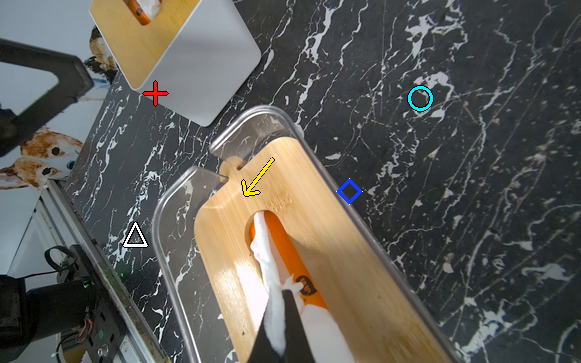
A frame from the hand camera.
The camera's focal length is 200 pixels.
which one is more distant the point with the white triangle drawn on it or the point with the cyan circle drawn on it the point with the white triangle drawn on it
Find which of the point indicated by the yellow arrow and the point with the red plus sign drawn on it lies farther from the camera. the point with the red plus sign drawn on it
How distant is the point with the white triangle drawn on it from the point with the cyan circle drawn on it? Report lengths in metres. 0.399 metres
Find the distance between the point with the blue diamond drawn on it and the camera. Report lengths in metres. 0.195 metres
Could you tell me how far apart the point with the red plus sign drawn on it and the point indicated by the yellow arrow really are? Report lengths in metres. 0.152 metres
